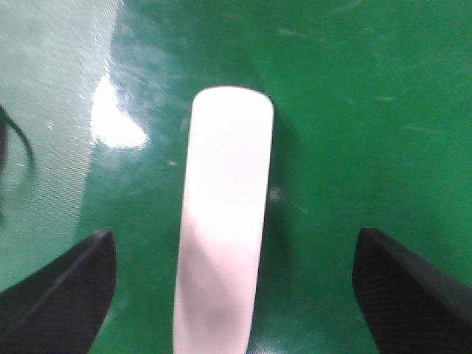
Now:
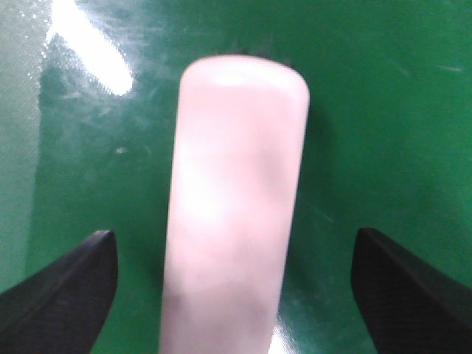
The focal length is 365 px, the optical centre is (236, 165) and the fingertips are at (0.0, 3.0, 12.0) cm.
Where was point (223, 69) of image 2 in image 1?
[218, 95]
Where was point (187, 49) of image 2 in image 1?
[197, 88]
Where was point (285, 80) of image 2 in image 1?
[257, 101]
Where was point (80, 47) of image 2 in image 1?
[123, 89]
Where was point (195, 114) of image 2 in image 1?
[201, 130]
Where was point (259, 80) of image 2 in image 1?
[241, 101]
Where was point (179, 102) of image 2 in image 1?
[190, 122]
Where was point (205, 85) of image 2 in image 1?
[207, 108]
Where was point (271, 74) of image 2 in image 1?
[248, 97]
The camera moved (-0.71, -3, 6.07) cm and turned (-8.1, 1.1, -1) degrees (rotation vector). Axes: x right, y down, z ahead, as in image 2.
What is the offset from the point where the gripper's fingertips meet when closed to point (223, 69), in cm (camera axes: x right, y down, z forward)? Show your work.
Same point in image 1: (218, 95)
Lens distortion: small
Without the rotation = (218, 95) rotated by (8.1, -1.1, 1) degrees = (212, 39)
Shift in y = 39 - 69 = -30 px
Pixels from centre = 39 - 165 = -126 px
Depth = (focal length * move down - pixels from centre * move ahead) / shift = (365 * (-3) - (-126) * 6.07) / (-30) = (-1095 - (-764.82)) / (-30) = -330.18 / (-30) = 11.0 cm
Right of the camera = (x - centre x) * depth / focal length = (223 - 236) * 11.0 / 365 = -0.4 cm
Down from the camera = (y - centre y) * depth / focal length = (69 - 165) * 11.0 / 365 = -2.9 cm
From the fingertips = (right, down, depth) - fingertips = (-0.4, -2.9, 11.0) - (0.0, 3.0, 12.0) = (-0.4, -5.9, -1.0) cm
Between the fingers? no
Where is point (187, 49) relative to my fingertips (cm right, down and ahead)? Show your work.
Same point in image 1: (197, 88)
Lens distortion: small
Without the rotation = (197, 88) rotated by (8.1, -1.1, 1) degrees = (190, 31)
Shift in y = 31 - 49 = -18 px
Pixels from centre = 31 - 165 = -134 px
Depth = (focal length * move down - pixels from centre * move ahead) / shift = (365 * (-3) - (-134) * 6.07) / (-18) = (-1095 - (-813.38)) / (-18) = -281.62 / (-18) = 15.6 cm
Right of the camera = (x - centre x) * depth / focal length = (187 - 236) * 15.6 / 365 = -2.1 cm
Down from the camera = (y - centre y) * depth / focal length = (49 - 165) * 15.6 / 365 = -5.0 cm
From the fingertips = (right, down, depth) - fingertips = (-2.1, -5.0, 15.6) - (0.0, 3.0, 12.0) = (-2.1, -8.0, 3.6) cm
Between the fingers? no
